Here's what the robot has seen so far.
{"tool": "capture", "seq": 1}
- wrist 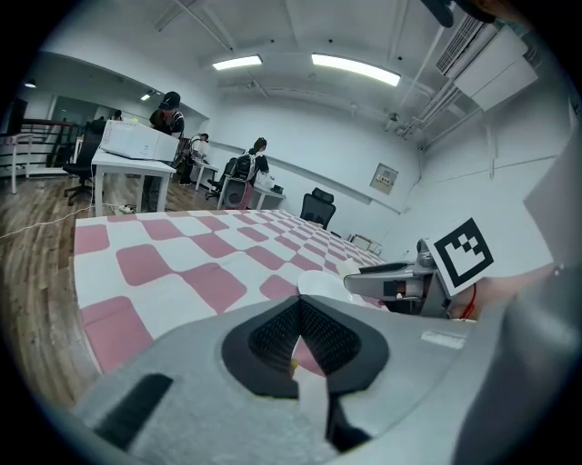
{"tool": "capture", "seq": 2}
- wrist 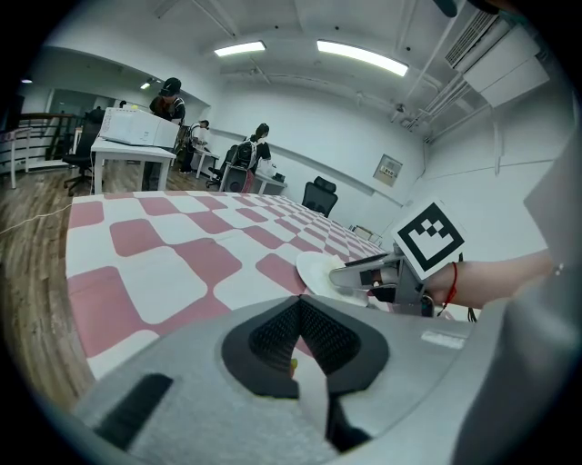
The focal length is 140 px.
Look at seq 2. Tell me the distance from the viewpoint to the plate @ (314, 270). Its depth is about 0.24 metres.
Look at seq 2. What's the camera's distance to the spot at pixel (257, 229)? Its depth is about 0.31 metres.
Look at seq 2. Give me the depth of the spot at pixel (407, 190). The spot at pixel (407, 190) sits about 2.26 metres away.
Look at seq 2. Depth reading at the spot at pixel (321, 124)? Maybe 2.43 metres.
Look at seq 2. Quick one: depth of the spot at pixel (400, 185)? Around 2.29 metres.
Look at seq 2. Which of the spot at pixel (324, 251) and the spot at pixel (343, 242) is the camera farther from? My answer is the spot at pixel (343, 242).
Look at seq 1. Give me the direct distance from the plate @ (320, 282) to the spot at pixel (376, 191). Straight line: 2.88 metres.
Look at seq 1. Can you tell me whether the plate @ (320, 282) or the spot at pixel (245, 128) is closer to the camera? It looks like the plate @ (320, 282) is nearer.
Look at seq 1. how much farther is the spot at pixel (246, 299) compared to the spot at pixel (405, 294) Roughly 0.04 metres.
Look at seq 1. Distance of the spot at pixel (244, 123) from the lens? Somewhere near 2.94 metres.
